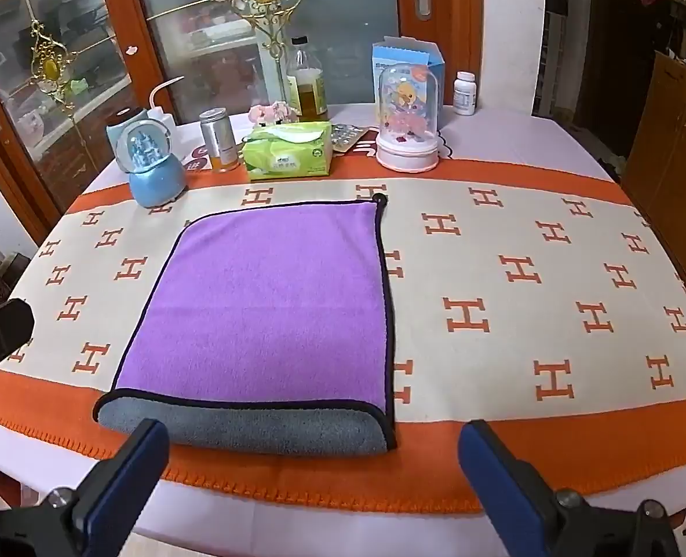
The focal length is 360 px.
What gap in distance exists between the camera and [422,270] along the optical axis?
41.2 centimetres

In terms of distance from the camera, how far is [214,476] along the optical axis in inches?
10.21

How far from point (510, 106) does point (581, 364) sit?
2.436 ft

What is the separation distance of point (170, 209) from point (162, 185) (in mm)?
44

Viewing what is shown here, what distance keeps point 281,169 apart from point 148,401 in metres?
0.399

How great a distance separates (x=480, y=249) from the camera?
1.418ft

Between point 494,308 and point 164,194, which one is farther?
point 164,194

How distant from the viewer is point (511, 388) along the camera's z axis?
30.4cm

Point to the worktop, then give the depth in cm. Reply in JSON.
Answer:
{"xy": [544, 292], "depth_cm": 38.1}

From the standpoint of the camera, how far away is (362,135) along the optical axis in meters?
0.659

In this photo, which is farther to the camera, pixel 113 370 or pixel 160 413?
pixel 113 370

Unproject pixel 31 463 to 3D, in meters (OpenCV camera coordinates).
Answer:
(-0.362, 0.205, 0.248)

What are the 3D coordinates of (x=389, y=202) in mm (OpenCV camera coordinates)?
(68, -110, 505)

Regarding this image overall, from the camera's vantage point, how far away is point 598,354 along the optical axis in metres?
0.319

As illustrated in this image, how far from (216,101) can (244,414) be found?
869 millimetres

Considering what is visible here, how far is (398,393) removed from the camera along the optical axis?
0.310 meters

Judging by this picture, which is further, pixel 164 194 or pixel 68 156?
pixel 68 156

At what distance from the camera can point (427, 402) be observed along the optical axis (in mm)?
302
